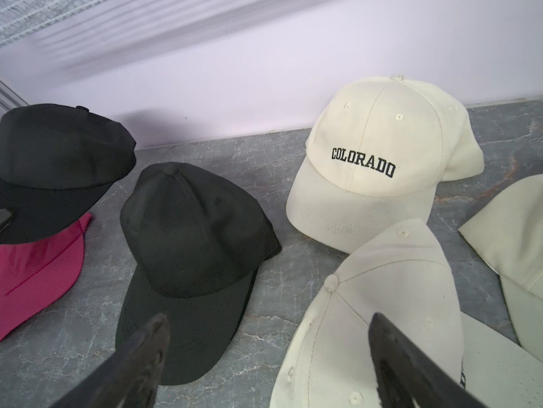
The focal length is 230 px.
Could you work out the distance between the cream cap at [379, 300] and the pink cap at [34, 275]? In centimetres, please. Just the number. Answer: 52.2
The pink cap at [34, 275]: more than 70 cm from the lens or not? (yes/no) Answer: no
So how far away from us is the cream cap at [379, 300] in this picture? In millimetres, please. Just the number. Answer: 174
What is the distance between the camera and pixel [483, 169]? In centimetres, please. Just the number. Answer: 29.0
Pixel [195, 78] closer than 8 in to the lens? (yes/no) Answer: no
